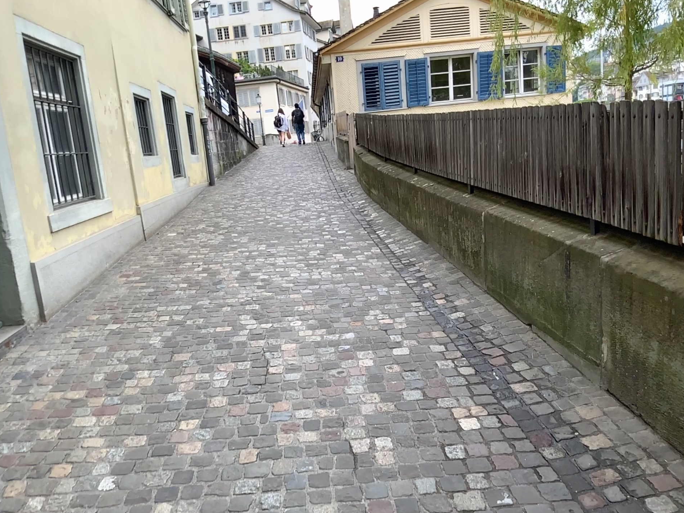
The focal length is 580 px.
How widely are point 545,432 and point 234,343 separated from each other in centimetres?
195

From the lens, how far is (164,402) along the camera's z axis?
2941 millimetres

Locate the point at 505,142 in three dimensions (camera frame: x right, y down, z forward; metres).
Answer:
(1.10, -0.77, 3.90)

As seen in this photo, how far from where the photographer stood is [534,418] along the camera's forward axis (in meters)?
2.63

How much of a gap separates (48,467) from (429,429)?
1.64m

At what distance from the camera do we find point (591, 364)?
2.91 meters

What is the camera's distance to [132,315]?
4.21 metres

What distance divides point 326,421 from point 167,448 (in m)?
0.72

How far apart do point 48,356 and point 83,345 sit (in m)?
0.21

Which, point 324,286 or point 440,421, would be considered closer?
point 440,421

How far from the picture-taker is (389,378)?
3104 millimetres

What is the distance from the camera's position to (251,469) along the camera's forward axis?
2357mm

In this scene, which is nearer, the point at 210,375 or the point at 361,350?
the point at 210,375

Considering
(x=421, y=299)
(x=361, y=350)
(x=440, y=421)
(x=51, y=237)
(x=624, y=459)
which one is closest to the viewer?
(x=624, y=459)

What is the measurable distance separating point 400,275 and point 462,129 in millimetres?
1308

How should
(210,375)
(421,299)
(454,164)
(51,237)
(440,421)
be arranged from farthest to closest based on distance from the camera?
(454,164)
(51,237)
(421,299)
(210,375)
(440,421)

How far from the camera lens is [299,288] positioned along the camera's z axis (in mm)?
4685

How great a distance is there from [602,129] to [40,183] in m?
4.09

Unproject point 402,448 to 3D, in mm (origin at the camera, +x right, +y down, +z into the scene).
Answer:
(260, 824, 2469)

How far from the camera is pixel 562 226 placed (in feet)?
10.5

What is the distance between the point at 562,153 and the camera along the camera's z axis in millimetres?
3140

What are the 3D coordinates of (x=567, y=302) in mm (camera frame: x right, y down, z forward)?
(1194, 244, 3055)
